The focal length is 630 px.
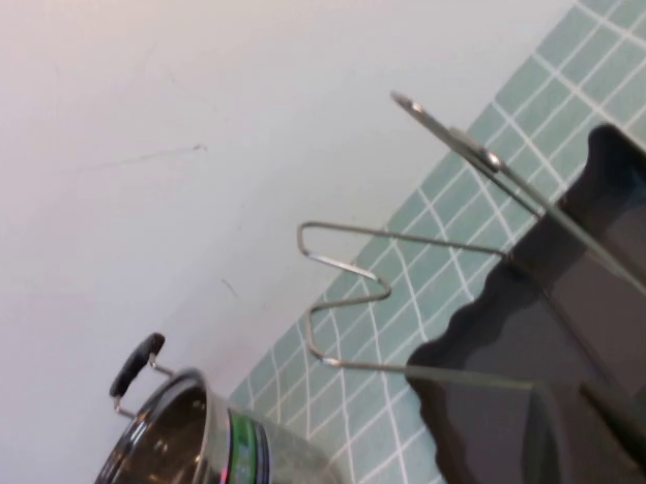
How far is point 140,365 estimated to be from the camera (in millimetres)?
582

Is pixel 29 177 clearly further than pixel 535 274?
Yes

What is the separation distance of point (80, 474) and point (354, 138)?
0.584 metres

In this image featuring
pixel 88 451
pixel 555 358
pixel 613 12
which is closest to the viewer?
pixel 555 358

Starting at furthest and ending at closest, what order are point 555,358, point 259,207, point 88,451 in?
1. point 88,451
2. point 259,207
3. point 555,358

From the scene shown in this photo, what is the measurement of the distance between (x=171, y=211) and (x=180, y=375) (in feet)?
0.568

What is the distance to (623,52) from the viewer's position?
0.456m

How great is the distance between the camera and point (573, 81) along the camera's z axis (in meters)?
0.490

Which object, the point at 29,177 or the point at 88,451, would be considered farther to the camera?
the point at 88,451

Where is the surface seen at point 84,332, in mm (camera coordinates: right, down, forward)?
(-265, 101, 701)

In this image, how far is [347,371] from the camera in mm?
564

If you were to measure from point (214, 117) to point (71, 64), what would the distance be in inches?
4.88

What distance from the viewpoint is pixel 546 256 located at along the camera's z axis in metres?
0.414

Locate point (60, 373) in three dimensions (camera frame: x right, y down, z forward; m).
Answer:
(-0.305, 0.154, 0.732)

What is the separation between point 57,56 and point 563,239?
0.423m

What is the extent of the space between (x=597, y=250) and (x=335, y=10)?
0.293 meters

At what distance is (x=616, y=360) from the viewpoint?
332 millimetres

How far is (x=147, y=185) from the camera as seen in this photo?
60.6 cm

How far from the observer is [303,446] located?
17.76 inches

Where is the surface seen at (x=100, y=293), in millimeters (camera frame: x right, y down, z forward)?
(-237, 55, 674)

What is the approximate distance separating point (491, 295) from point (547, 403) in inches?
13.35

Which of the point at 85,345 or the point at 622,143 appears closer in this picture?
the point at 622,143

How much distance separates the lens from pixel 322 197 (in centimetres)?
63.1
